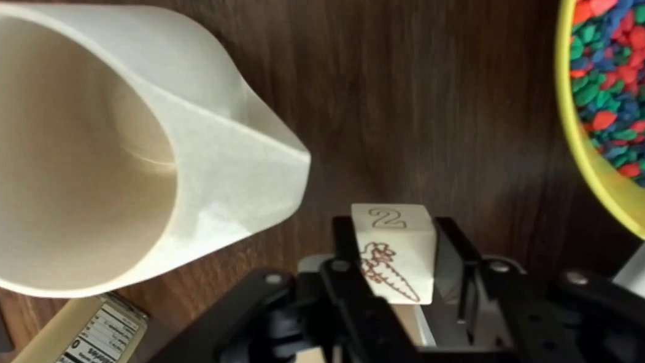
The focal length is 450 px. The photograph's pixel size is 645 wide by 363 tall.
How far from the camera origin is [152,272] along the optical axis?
127mm

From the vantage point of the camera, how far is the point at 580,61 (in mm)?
161

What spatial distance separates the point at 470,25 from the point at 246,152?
123mm

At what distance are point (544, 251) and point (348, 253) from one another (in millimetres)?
143

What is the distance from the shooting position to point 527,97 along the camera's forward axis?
0.205 m

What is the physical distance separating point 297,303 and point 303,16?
12.9 centimetres

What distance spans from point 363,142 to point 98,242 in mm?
121

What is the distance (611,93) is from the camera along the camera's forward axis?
0.551 feet

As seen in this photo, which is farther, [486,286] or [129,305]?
[129,305]

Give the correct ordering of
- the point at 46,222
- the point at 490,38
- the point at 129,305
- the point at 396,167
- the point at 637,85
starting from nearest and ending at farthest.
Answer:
the point at 46,222, the point at 637,85, the point at 490,38, the point at 396,167, the point at 129,305

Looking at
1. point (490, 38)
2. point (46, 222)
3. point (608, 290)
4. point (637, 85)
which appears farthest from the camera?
point (490, 38)

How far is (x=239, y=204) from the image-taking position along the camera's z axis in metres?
0.131

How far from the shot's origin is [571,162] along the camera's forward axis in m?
0.215

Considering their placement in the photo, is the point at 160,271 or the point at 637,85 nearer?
the point at 160,271

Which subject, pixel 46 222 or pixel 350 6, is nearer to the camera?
pixel 46 222

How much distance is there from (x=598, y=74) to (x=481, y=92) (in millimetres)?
49

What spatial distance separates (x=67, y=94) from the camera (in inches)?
7.46

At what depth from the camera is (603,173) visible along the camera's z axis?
159mm

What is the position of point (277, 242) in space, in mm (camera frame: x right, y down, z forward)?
(-23, 32, 233)

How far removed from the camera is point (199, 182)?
0.120 metres

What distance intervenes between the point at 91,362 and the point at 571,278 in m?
0.202

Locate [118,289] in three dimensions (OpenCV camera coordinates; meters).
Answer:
(-0.113, 0.060, 0.245)

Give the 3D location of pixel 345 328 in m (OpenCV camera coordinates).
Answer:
(0.005, 0.031, 0.094)
